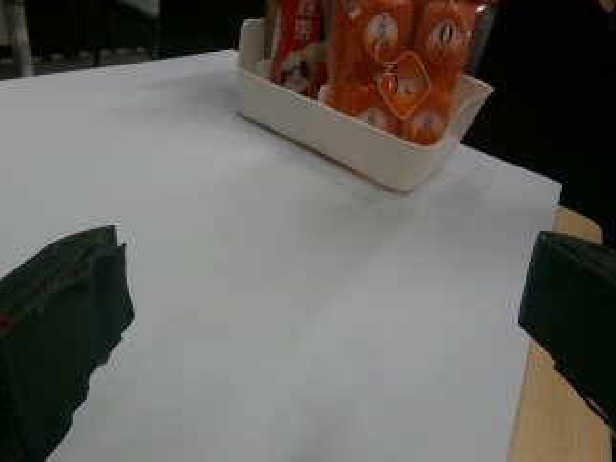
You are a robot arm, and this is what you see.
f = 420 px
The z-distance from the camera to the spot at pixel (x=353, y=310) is two hundred fifty-one millimetres.
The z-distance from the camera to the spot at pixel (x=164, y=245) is two hundred fifty-six millimetres.
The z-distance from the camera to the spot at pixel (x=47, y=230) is two hundred forty-one millimetres.
